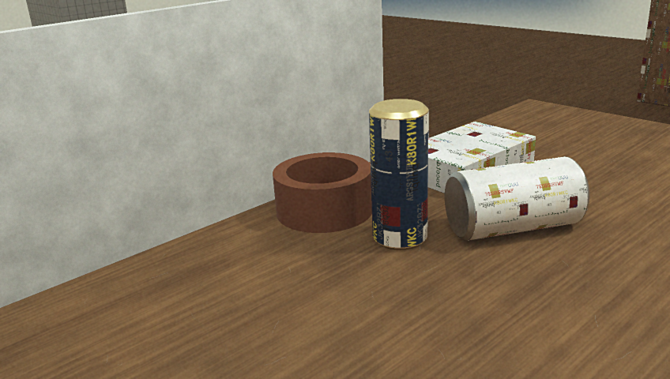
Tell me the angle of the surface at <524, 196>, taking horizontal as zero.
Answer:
62 degrees
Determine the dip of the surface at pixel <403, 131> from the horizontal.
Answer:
90 degrees
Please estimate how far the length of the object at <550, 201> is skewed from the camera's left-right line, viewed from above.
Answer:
13 degrees
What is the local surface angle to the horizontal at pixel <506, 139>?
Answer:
0 degrees
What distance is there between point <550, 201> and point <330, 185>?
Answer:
0.21 m
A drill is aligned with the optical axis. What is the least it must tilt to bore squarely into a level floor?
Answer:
67 degrees
